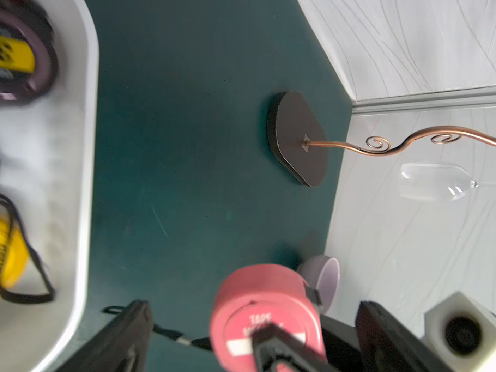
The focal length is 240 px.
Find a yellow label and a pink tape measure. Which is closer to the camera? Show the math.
Yellow label: pixel (6, 48), depth ~ 13.7 cm
Pink tape measure: pixel (262, 297), depth ~ 11.1 cm
Compare the depths: 11.1 < 13.7
Closer: pink tape measure
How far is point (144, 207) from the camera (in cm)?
24.5
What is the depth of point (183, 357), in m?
0.298
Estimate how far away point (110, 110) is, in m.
0.214
